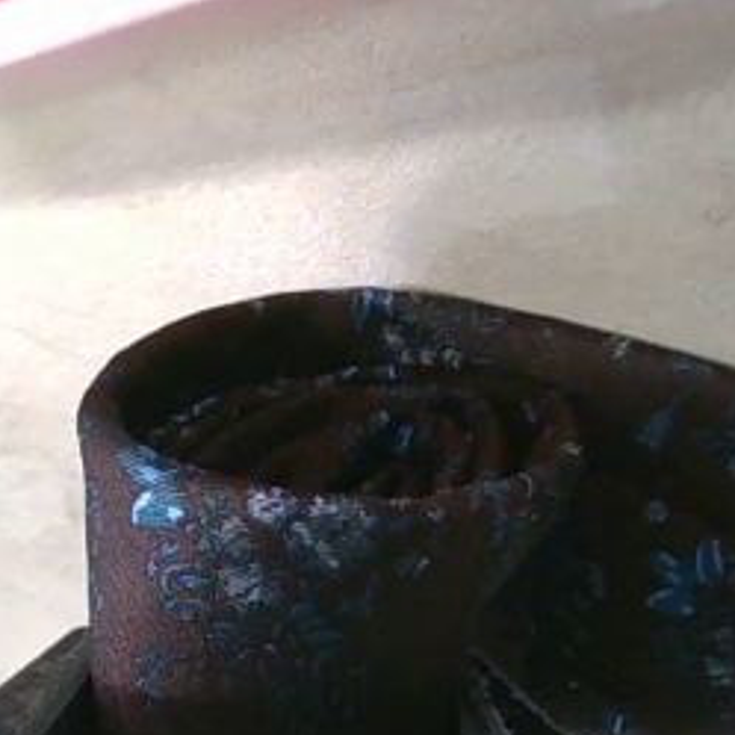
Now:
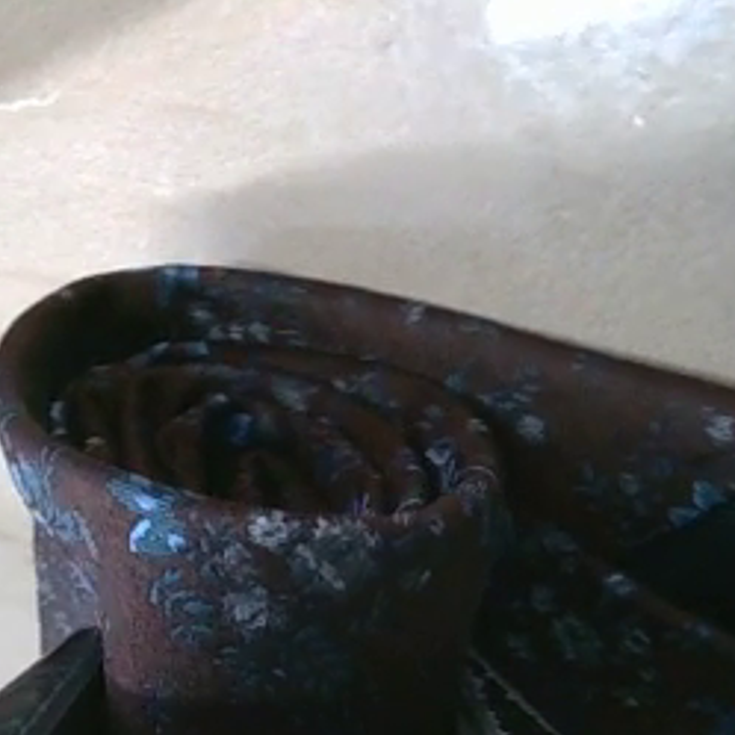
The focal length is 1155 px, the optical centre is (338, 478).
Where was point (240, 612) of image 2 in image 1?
moved
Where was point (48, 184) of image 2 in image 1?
[286, 264]
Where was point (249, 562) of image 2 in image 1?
moved
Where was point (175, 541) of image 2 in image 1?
moved
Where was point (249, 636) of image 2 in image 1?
moved
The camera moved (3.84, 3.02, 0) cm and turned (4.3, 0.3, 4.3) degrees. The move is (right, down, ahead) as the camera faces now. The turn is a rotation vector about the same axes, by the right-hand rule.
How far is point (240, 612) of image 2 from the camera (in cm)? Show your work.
Match in image 1: it moved, so can't triangulate
Estimated depth ≈ 10.6 cm
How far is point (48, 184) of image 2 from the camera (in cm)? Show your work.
Match in image 1: (286, 264)
Lens distortion: small
With the camera's turn undone = (286, 264) rotated by (-4.3, -0.3, -4.3) degrees = (268, 357)
Shift in x = 268 − 48 = 220 px
Pixels from centre = 268 − 338 = -70 px
Depth = (focal length × move right − pixels from centre × move ahead) ÷ shift = (1155 × 3.84 − (-70) × 0) ÷ 220 = (4435.2 − 0) ÷ 220 = 4435.2 ÷ 220 = 20.2 cm
